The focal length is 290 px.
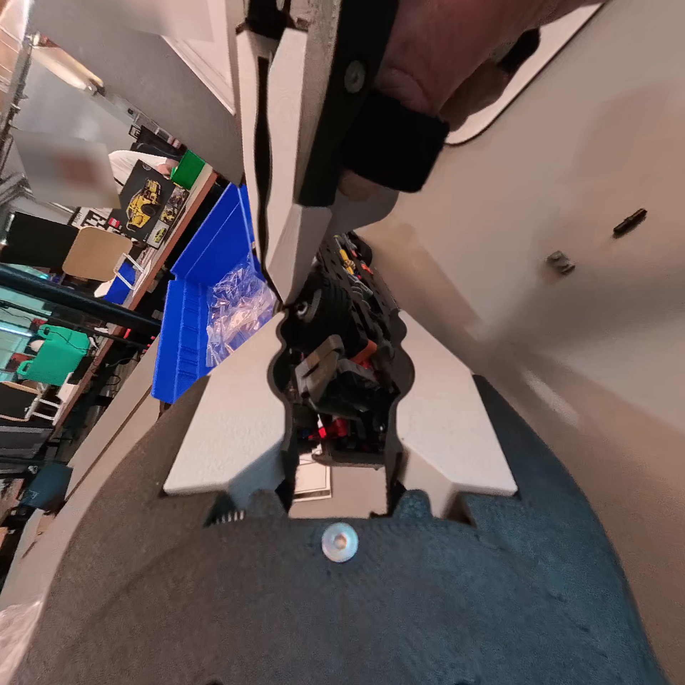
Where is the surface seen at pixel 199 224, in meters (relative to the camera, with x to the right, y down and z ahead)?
(-0.842, -0.691, 1.690)

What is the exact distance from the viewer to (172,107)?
0.910ft

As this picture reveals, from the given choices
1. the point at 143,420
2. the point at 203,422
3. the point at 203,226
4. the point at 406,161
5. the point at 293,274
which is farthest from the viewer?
the point at 143,420

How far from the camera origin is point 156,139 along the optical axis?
8.942ft

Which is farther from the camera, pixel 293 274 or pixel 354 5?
pixel 293 274

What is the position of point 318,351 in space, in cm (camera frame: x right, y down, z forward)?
(-1.1, 0.4, 13.4)

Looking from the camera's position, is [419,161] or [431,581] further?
[419,161]

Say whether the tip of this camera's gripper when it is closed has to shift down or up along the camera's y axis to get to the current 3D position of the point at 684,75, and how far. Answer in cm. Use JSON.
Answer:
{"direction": "up", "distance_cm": 15.6}

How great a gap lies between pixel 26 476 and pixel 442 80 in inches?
73.06

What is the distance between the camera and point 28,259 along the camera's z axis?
1433 millimetres

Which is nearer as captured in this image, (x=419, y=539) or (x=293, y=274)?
(x=419, y=539)

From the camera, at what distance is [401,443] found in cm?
7.0

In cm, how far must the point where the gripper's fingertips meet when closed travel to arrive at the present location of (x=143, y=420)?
58.1

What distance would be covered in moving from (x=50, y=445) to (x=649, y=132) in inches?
259.61

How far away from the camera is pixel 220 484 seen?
0.203 feet

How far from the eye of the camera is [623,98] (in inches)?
8.03

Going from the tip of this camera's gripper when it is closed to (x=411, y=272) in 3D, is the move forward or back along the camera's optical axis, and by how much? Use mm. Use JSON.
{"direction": "forward", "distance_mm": 127}

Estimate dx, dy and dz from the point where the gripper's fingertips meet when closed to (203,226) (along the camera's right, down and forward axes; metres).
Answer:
(-0.233, -0.180, 0.331)

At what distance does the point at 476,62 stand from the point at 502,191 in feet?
0.602

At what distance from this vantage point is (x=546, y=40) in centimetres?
26.2

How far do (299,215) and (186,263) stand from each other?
1.647 ft

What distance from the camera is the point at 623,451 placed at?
5.71 inches

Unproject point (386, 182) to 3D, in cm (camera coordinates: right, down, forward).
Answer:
(1.6, -5.6, 10.1)

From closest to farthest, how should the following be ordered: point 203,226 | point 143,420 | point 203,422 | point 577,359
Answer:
point 203,422
point 577,359
point 203,226
point 143,420

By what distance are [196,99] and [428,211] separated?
0.795ft

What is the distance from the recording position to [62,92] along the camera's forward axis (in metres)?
4.764

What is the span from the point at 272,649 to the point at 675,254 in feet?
0.798
